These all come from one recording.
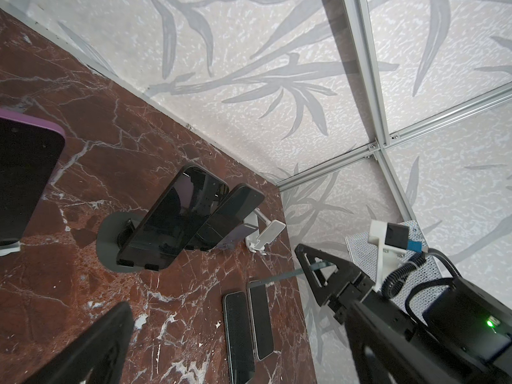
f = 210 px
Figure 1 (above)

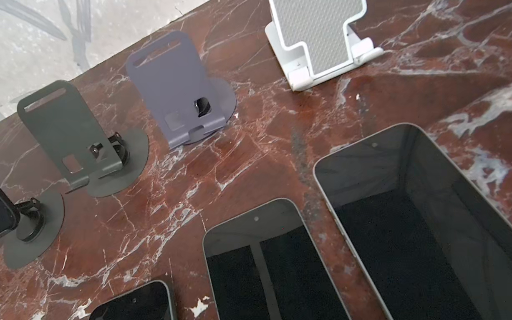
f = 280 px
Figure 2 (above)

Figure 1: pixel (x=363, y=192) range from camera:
76.6 centimeters.
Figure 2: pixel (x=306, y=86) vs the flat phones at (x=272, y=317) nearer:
The flat phones at (x=272, y=317).
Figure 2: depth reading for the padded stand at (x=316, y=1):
23.9 centimeters.
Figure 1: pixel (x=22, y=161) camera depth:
13.8 centimeters.
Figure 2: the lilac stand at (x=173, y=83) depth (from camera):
23.3 centimeters.
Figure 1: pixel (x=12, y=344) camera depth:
18.4 centimeters.
